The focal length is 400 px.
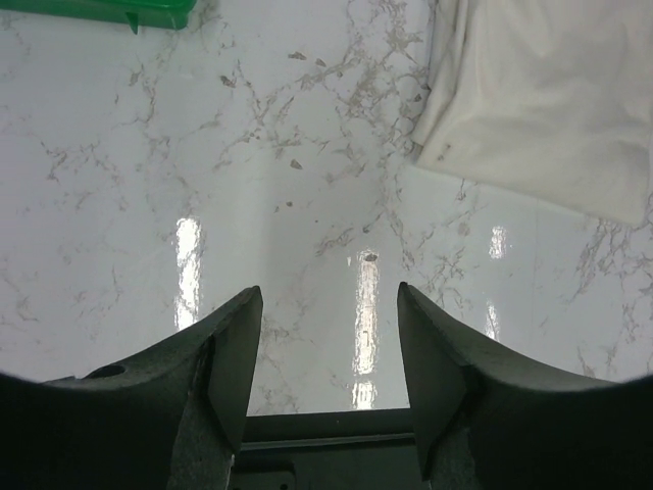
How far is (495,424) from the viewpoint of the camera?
0.199 feet

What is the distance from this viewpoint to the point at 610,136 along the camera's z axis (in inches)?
14.42

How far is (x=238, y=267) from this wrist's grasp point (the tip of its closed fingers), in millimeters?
201

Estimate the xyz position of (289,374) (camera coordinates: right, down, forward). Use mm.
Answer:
(-37, 111, 348)

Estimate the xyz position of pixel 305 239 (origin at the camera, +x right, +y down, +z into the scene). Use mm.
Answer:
(-23, -6, 345)

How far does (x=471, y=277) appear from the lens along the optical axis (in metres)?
0.378

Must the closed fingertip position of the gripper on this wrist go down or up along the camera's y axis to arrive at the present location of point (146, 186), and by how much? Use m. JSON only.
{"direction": "up", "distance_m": 0.067}

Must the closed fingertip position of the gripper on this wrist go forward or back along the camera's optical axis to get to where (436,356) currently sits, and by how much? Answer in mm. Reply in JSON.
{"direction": "back", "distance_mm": 55}

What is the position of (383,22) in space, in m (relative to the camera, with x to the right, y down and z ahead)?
(0.045, -0.197, 0.350)

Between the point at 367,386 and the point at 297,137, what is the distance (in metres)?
0.229

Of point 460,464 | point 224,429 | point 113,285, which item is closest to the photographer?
point 460,464

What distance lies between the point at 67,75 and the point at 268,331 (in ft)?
0.838

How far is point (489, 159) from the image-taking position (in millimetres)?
353

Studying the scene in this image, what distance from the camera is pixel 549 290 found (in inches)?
15.55

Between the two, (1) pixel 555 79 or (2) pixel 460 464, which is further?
(1) pixel 555 79

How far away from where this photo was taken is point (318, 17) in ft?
1.113

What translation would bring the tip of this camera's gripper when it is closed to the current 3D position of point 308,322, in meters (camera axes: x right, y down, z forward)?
(-0.019, 0.047, 0.200)

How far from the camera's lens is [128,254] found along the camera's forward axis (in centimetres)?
31.7

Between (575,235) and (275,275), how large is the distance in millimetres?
300

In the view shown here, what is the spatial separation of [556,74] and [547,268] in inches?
7.13

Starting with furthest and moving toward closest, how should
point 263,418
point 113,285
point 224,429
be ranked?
point 263,418
point 113,285
point 224,429

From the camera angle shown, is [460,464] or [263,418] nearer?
[460,464]

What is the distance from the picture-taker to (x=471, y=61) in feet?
1.117

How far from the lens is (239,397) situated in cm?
11.5

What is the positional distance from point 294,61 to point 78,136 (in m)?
0.182

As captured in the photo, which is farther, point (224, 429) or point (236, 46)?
point (236, 46)

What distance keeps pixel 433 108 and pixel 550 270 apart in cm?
20.0
